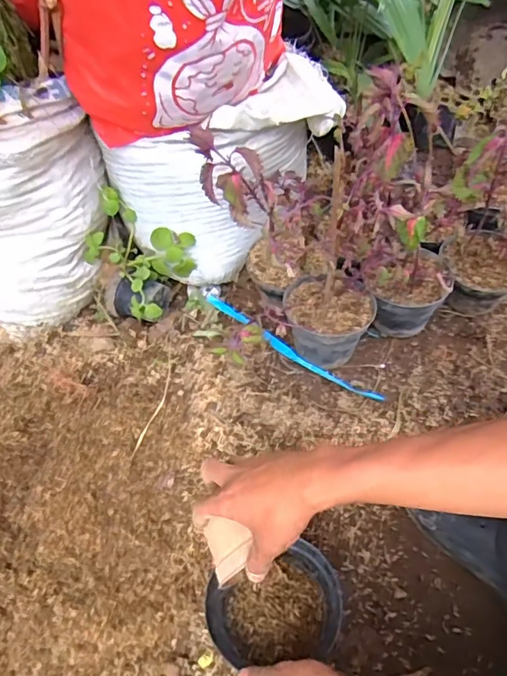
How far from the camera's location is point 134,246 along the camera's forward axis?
93.9cm

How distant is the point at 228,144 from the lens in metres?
0.771

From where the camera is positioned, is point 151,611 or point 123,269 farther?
point 123,269

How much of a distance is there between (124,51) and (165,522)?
608 mm

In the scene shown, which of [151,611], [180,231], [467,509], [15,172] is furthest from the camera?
[180,231]

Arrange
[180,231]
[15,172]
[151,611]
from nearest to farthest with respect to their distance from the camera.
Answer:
[151,611] < [15,172] < [180,231]

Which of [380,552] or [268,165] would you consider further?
[268,165]

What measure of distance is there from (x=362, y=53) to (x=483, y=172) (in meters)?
0.676

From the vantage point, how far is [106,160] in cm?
83.4

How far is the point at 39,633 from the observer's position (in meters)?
0.565

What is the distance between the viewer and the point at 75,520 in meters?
0.636

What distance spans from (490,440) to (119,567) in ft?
1.673

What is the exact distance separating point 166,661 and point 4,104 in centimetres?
71.4

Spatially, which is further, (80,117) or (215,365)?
(215,365)

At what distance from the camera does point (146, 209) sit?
33.73 inches

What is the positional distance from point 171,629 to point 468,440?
452 mm

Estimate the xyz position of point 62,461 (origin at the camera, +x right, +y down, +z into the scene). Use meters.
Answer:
(-0.265, 0.173, 0.683)

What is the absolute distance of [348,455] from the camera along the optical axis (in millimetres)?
390

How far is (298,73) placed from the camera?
0.779m

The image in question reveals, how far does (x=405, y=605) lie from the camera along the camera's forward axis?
1.903 ft

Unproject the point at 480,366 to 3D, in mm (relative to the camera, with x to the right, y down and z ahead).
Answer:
(376, 48, 799)

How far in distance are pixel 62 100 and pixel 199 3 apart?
274mm

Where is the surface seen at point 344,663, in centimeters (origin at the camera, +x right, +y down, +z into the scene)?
(10.5, 37.6, 55.1)
